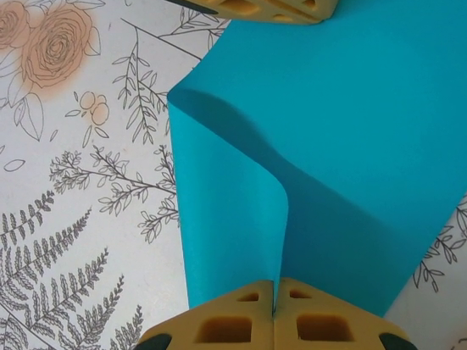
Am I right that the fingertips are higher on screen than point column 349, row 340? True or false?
True.
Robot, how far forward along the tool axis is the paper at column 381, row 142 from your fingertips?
2.1 cm more.
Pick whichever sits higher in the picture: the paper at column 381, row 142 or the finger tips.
The paper at column 381, row 142 is higher in the picture.
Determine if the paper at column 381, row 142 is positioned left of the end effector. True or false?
false
